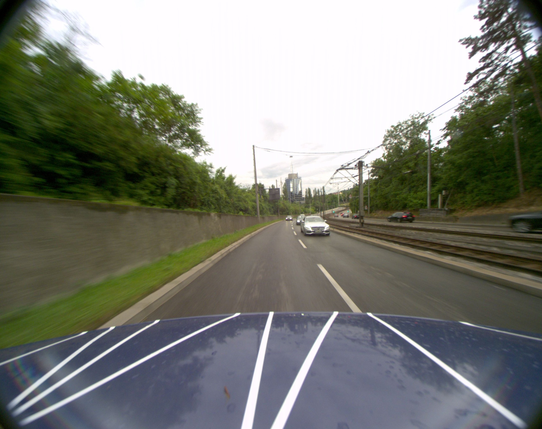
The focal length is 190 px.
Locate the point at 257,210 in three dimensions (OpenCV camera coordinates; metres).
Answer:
(-2.55, -0.99, 32.87)

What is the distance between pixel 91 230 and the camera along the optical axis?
3.82 m

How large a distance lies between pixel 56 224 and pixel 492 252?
13195mm

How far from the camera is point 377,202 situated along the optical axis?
44946 mm

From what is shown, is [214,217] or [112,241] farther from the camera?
[214,217]

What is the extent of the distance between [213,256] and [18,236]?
4692 mm

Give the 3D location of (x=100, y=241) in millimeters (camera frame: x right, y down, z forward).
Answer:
(-3595, 510, 3977)

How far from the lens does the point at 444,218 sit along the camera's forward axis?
23.1 m

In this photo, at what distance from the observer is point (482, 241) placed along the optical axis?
908 centimetres

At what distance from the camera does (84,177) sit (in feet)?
20.5

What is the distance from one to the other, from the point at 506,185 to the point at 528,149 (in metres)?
6.50

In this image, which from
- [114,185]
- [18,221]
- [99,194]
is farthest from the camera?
[114,185]

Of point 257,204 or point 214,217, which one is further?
point 257,204

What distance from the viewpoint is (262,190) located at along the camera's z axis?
46850 mm

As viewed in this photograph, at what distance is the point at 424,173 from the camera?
30507 mm

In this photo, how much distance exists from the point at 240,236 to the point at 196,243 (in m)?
4.49

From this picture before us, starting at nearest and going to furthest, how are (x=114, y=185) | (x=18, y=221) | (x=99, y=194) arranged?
(x=18, y=221)
(x=99, y=194)
(x=114, y=185)

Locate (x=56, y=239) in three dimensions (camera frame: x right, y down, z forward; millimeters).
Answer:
(-3623, 391, 3193)

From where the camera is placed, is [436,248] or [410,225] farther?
[410,225]

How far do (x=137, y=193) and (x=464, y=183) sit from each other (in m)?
32.7

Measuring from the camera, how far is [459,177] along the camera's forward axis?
19956 mm

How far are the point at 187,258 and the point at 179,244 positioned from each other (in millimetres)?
944

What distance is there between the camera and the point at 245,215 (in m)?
22.9
